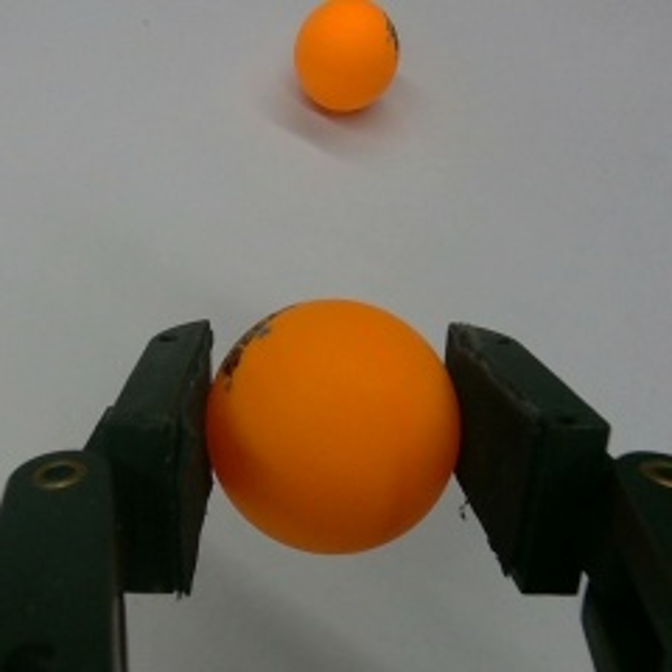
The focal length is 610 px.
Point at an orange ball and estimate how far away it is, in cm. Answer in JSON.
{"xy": [331, 410], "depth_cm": 7.5}
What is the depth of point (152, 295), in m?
0.199
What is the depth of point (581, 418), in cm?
7.1
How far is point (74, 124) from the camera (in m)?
0.229
